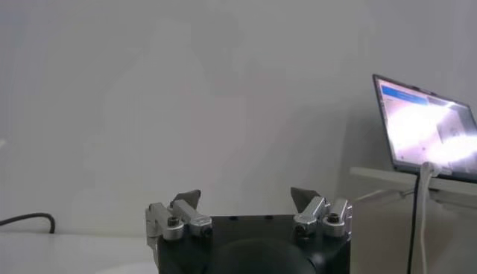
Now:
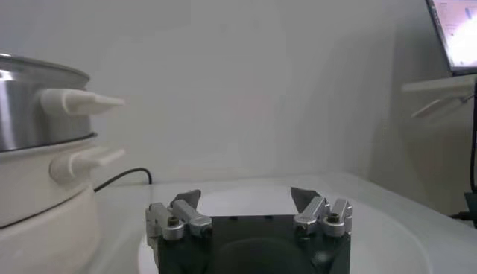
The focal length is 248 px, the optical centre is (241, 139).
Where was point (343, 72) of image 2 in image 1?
[298, 142]
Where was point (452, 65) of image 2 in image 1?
[394, 158]
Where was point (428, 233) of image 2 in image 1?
out of view
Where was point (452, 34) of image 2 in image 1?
[396, 129]
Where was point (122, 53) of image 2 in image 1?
[59, 73]
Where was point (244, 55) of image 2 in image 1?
[201, 105]
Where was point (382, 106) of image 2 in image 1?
[330, 183]
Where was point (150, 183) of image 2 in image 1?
[51, 232]
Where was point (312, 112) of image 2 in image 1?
[261, 178]
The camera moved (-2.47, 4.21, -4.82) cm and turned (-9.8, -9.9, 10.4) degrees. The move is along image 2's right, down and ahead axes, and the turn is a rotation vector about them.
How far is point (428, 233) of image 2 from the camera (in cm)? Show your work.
Match in image 1: out of view, so can't triangulate
Depth ≈ 34.1 cm
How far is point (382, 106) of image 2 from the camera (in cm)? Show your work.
Match in image 1: (330, 183)
Lens distortion: small
With the camera's turn undone = (330, 183) rotated by (9.8, 9.9, -10.4) degrees = (384, 120)
Parallax in y = 120 - 106 = 14 px
Pixels from centre = 120 - 139 = -19 px
Depth = (focal length * move down - pixels from centre * move ahead) / parallax = (248 * 4.21 - (-19) * (-4.82)) / 14 = (1044.08 - 91.58) / 14 = 952.5 / 14 = 68.0 cm
